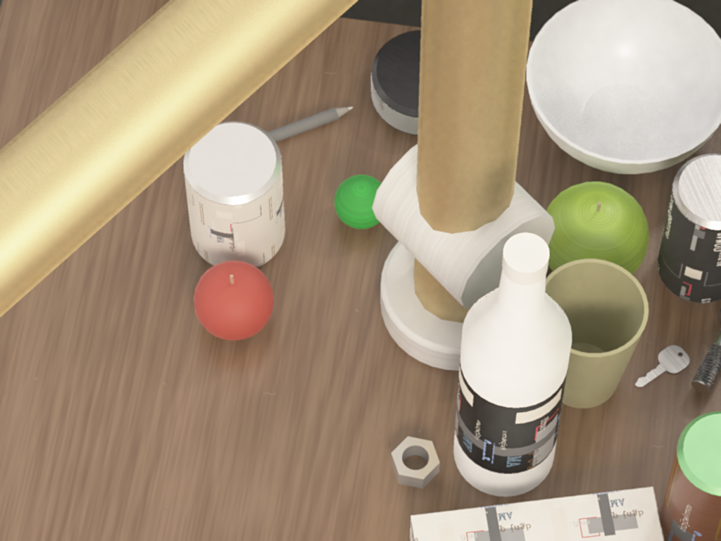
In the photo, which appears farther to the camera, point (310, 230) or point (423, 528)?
point (310, 230)

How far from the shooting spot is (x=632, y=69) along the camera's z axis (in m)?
2.11

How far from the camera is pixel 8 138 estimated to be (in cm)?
208.2

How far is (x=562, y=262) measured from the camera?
1.97 m

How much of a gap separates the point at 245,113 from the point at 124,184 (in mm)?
659

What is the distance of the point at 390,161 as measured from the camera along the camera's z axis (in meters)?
2.07

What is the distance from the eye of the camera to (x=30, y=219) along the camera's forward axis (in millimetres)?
1426

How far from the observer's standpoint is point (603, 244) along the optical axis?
1.95 meters

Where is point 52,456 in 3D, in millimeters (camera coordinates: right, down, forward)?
(-232, 140, 1944)

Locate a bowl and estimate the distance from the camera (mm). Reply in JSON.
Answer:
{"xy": [627, 83], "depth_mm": 2103}

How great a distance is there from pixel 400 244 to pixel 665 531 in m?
0.30

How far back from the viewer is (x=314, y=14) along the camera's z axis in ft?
4.75

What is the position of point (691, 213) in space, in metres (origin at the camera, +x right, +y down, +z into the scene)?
(0.245, -0.042, 1.907)

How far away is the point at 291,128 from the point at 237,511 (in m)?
0.33

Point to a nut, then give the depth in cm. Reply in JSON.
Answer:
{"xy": [418, 449], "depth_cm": 193.5}

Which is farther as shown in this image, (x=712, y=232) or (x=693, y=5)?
(x=693, y=5)

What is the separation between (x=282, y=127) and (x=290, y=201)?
6.5 centimetres

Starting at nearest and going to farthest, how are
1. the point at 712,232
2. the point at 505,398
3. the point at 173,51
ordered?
the point at 173,51, the point at 505,398, the point at 712,232

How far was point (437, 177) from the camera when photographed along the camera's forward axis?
1.79m
